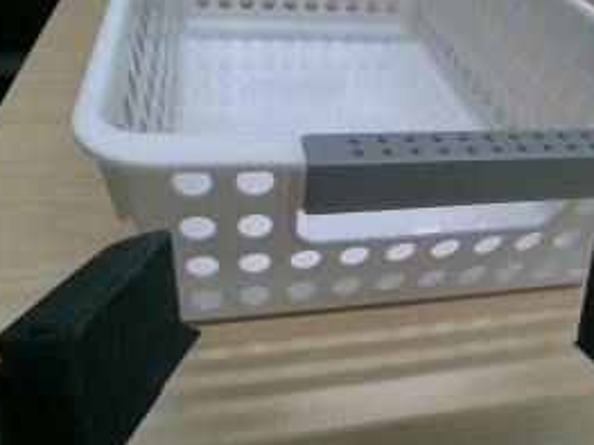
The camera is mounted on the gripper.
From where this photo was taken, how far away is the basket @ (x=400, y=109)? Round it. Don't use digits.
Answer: Twenty-six centimetres
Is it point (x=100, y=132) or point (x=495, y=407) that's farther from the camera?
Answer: Point (x=495, y=407)
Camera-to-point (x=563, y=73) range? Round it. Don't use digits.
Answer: Nineteen centimetres
